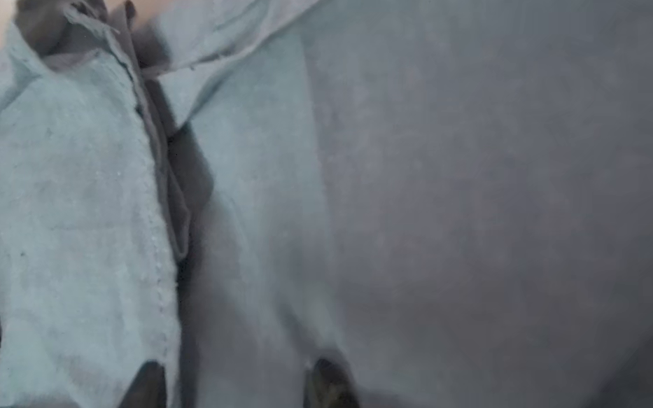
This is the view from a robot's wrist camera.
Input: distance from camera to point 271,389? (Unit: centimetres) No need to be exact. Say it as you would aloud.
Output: eleven centimetres
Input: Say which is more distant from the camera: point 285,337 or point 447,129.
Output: point 285,337
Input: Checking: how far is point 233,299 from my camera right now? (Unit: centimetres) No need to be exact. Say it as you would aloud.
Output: twelve centimetres
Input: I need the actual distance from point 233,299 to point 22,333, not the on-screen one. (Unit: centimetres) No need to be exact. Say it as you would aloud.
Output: ten centimetres
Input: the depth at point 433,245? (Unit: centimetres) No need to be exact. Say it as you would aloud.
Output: ten centimetres
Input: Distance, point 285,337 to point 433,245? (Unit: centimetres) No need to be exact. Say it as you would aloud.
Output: four centimetres
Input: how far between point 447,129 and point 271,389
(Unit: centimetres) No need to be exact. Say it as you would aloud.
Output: seven centimetres
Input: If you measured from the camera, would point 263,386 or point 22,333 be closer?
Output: point 263,386
